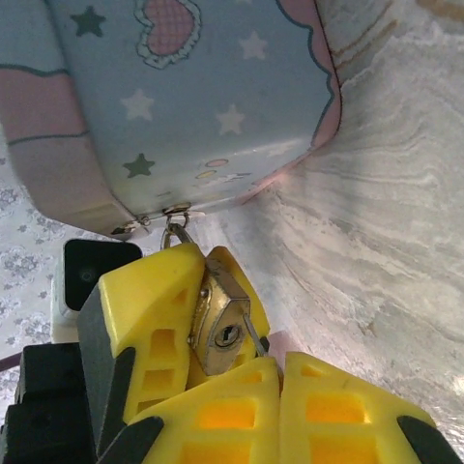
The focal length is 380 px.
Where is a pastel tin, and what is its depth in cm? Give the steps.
Location: (179, 107)
Edge pixels: (1, 119), (340, 119)
Size in pixels = 340 - 1 = 339 px
Physical size: about 7.4 cm
Depth = focal length * physical size / size in pixels = 380 * 7.4 / 339 = 8.3 cm
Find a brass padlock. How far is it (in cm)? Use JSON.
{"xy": [218, 324], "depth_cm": 11.8}
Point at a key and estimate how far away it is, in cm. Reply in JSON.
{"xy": [253, 334], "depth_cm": 13.0}
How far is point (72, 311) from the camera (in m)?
0.181
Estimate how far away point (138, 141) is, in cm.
8.0
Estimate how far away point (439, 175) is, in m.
0.070
